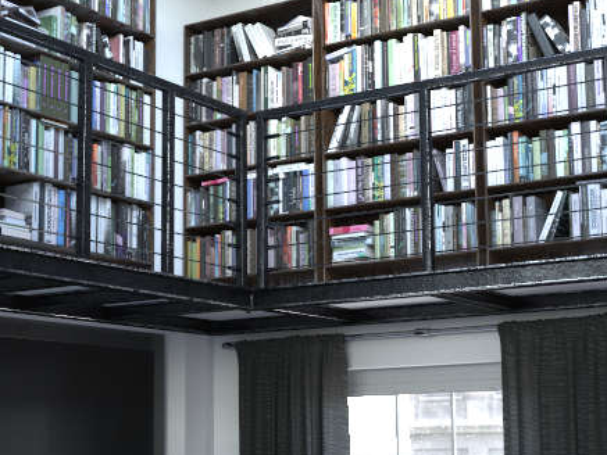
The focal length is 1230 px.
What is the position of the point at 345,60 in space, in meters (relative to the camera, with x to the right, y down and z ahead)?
(0.21, -0.86, 6.33)

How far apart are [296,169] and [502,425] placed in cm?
167

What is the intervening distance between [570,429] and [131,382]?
2.29 m

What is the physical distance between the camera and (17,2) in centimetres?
575

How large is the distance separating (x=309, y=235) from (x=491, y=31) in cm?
137

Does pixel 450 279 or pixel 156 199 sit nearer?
pixel 450 279

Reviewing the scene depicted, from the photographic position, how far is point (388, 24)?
6226mm

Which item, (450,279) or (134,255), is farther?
(134,255)

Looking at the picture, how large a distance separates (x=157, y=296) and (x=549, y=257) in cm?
193

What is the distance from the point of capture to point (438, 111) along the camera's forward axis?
5.98 metres

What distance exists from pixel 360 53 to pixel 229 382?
6.33 ft

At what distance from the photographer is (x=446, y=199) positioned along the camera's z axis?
19.6 feet

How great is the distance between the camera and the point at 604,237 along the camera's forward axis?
17.7 feet

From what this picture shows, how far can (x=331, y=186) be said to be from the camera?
20.5ft

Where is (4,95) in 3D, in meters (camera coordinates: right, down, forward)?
(-1.28, -0.57, 5.37)

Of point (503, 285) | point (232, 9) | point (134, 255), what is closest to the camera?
point (503, 285)

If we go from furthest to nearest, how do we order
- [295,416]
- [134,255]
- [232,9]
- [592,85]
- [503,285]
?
1. [232,9]
2. [295,416]
3. [134,255]
4. [592,85]
5. [503,285]

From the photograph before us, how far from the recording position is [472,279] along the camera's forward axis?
501 cm

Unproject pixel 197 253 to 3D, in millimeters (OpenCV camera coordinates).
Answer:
(-568, 140, 6665)

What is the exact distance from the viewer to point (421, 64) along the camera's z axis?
19.9 feet

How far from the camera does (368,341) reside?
6312 millimetres

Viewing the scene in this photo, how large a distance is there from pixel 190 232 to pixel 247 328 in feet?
2.01

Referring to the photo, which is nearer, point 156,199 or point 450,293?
point 450,293
